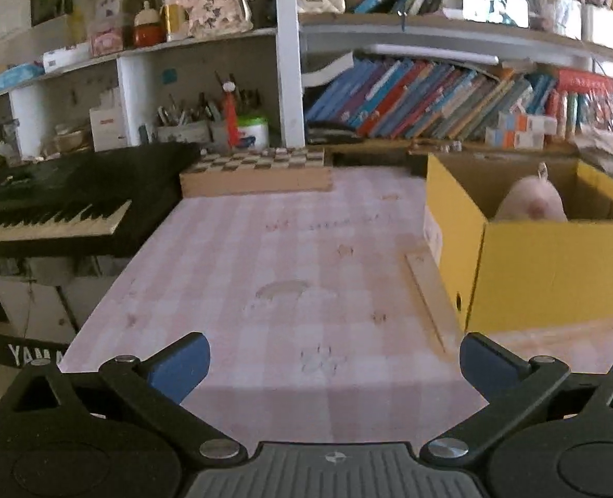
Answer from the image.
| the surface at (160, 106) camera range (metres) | 1.01 |
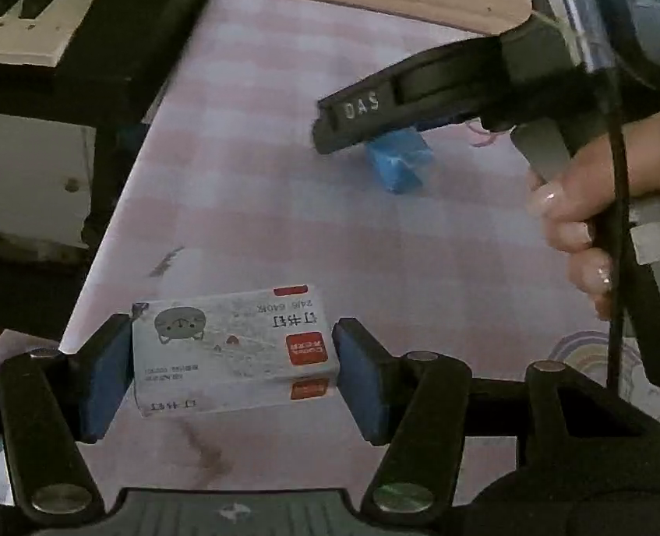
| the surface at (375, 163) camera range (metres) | 0.30 |
